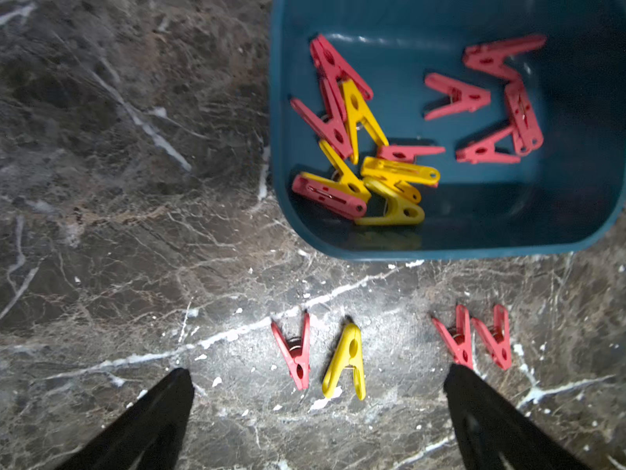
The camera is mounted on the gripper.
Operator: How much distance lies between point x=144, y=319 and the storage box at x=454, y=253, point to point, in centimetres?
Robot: 22.2 cm.
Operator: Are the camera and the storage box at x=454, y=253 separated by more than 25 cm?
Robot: No.
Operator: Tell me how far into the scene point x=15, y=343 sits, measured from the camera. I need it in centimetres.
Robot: 18.8 cm.
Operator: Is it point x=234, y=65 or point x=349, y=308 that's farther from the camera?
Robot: Point x=349, y=308.
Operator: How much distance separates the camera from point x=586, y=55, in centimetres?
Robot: 18.8 cm.
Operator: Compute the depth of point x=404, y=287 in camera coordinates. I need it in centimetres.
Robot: 23.3 cm.
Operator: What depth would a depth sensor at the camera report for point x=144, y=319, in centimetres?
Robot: 20.1 cm.
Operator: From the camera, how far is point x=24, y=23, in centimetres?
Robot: 16.9 cm.
